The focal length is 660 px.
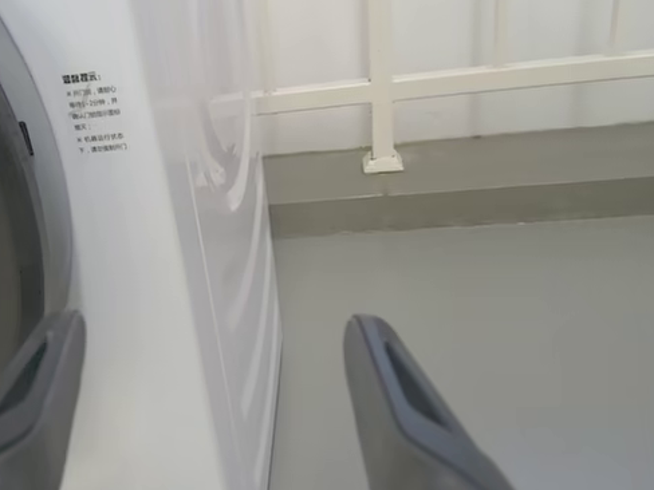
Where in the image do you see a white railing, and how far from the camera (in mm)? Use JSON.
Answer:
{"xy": [542, 72], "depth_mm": 1161}

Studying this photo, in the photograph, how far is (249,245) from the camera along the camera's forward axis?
65.6cm

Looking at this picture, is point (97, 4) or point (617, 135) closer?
point (97, 4)

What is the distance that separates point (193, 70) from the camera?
1.455 ft

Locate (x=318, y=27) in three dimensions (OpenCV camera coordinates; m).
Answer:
(-0.012, -0.378, 1.148)

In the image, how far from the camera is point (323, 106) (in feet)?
3.842

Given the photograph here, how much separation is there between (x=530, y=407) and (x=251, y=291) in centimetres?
37.1

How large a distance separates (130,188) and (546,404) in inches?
24.03

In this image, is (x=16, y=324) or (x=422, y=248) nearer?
(x=16, y=324)

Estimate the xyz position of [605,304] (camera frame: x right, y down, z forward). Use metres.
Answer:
(0.375, 0.081, 0.984)

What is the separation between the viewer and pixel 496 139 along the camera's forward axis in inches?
52.65

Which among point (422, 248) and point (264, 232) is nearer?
point (264, 232)

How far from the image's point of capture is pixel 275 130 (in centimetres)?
124.9

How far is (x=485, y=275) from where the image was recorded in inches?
42.35

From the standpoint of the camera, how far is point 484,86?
117.5 centimetres

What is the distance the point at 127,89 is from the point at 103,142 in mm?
35

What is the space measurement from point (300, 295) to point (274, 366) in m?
0.261

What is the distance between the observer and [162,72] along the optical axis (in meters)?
0.364
